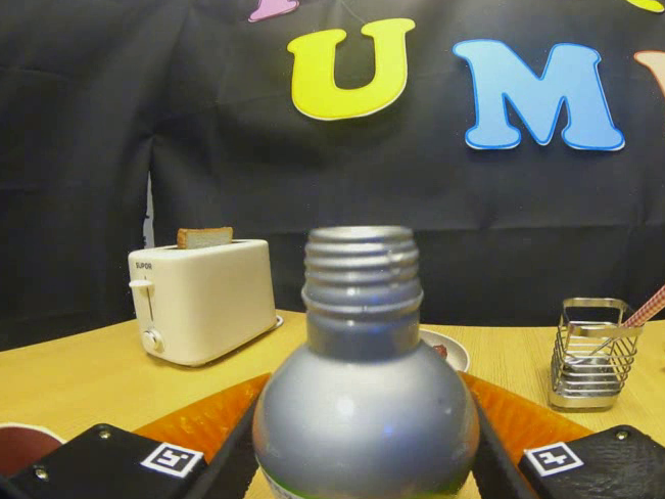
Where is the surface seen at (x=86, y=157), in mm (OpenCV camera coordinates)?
(-741, -307, 762)

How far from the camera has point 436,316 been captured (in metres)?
0.593

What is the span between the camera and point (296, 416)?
0.265ft

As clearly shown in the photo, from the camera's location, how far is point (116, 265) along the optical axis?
87.0 cm

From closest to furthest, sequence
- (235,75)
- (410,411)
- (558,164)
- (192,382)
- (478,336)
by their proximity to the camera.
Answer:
(410,411) → (192,382) → (478,336) → (558,164) → (235,75)

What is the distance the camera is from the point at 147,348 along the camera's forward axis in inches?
15.58

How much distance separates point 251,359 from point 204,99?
81.8 cm

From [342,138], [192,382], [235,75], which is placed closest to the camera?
[192,382]

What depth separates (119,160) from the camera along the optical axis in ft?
2.820

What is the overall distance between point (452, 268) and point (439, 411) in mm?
535

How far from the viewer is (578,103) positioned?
1.496ft

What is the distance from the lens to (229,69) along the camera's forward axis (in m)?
0.789

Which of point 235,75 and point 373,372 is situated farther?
point 235,75

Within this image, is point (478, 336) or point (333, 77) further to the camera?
point (333, 77)

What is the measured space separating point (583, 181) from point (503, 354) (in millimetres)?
402

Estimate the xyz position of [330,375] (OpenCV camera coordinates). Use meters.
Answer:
(-0.001, 0.039, 0.085)

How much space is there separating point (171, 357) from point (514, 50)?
0.865m

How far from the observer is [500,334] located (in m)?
0.398

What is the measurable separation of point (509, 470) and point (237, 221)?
779 mm

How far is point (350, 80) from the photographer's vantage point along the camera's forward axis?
0.646 meters

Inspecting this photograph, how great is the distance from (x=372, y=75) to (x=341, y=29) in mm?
200

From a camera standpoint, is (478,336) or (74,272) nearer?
(478,336)

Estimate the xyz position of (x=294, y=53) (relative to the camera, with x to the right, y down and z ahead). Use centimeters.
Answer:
(-10.6, -55.9, 70.1)
